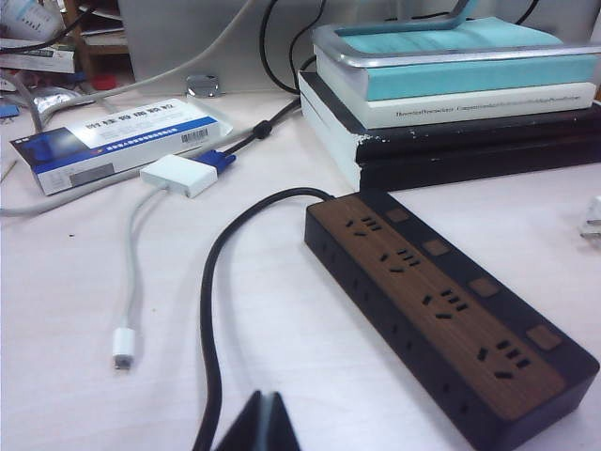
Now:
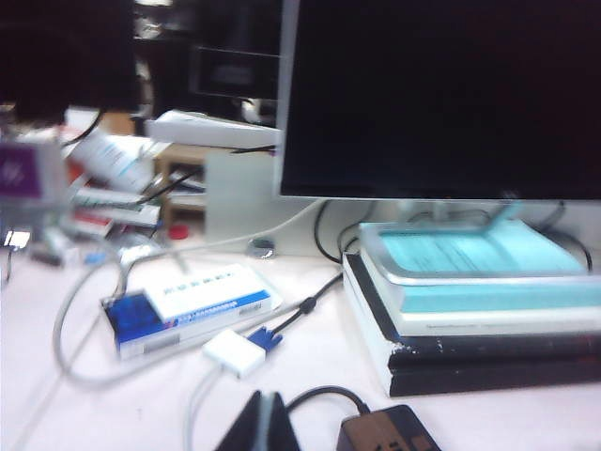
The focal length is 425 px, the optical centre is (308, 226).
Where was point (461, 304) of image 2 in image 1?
[434, 85]
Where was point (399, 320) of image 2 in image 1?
[364, 112]
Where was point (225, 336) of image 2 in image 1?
[168, 160]
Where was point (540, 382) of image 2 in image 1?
[522, 165]
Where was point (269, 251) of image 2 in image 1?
[213, 87]
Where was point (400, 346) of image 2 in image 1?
[368, 136]
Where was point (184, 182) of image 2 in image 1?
[95, 14]
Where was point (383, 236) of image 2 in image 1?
[341, 35]
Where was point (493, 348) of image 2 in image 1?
[471, 129]
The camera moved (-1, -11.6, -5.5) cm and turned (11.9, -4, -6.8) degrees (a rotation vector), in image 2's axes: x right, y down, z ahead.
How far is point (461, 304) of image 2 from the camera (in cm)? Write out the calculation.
Same point in image 1: (434, 85)
Lens distortion: small
Without the rotation = (434, 85) rotated by (-11.9, 4, 6.8) degrees = (471, 193)
Parallax in y = 193 - 304 = -111 px
Pixels from centre = 193 - 226 = -33 px
Depth = (focal length · move down - pixels from centre · move ahead) / parallax = (425 · (-11.6) - (-33) · (-5.5)) / (-111) = (-4930 - 181.5) / (-111) = -5111.5 / (-111) = 46.0 cm
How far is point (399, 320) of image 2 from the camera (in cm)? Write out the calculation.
Same point in image 1: (364, 112)
Lens distortion: small
Without the rotation = (364, 112) rotated by (-11.9, 4, 6.8) degrees = (400, 211)
Parallax in y = 211 - 320 = -109 px
Pixels from centre = 211 - 226 = -15 px
Depth = (focal length · move down - pixels from centre · move ahead) / parallax = (425 · (-11.6) - (-15) · (-5.5)) / (-109) = (-4930 - 82.5) / (-109) = -5012.5 / (-109) = 46.0 cm
